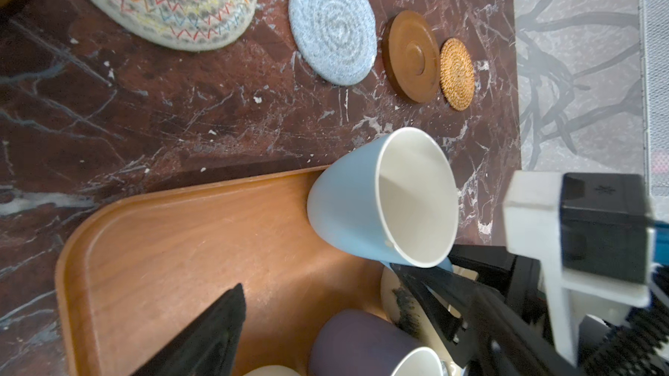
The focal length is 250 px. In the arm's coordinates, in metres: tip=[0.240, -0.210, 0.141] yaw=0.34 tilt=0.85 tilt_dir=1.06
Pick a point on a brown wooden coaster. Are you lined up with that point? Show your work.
Brown wooden coaster: at (411, 51)
Where the gripper would land if it went straight down: (242, 238)
Gap right in the picture ≈ 0.200 m
Gap up in the picture ≈ 0.192 m
Picture right, in the arm's axes = (cos(yaw), sin(yaw)) = (cos(0.34), sin(0.34)) = (0.943, 0.333)
Picture up, in the arm's axes = (-sin(yaw), cos(yaw)) = (-0.333, 0.943)
Move = gap right * picture right + gap up * picture up = 0.200 * (0.943, 0.333) + 0.192 * (-0.333, 0.943) = (0.125, 0.248) m
Goal = tip + move = (0.240, -0.210) + (0.125, 0.248) = (0.365, 0.038) m
Length of the move = sqrt(0.125^2 + 0.248^2) = 0.278 m
Lined up (within 0.02 m)? 0.278 >= 0.02, so no
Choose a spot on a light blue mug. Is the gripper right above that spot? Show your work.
Light blue mug: at (391, 196)
Where the gripper would land if it went straight down: (242, 238)
Gap right in the picture ≈ 0.110 m
Gap up in the picture ≈ 0.026 m
Picture right, in the arm's axes = (cos(yaw), sin(yaw)) = (cos(0.34), sin(0.34)) = (0.943, 0.333)
Picture up, in the arm's axes = (-sin(yaw), cos(yaw)) = (-0.333, 0.943)
Move = gap right * picture right + gap up * picture up = 0.110 * (0.943, 0.333) + 0.026 * (-0.333, 0.943) = (0.095, 0.061) m
Goal = tip + move = (0.240, -0.210) + (0.095, 0.061) = (0.335, -0.149) m
Length of the move = sqrt(0.095^2 + 0.061^2) = 0.113 m
Lined up (within 0.02 m)? 0.113 >= 0.02, so no
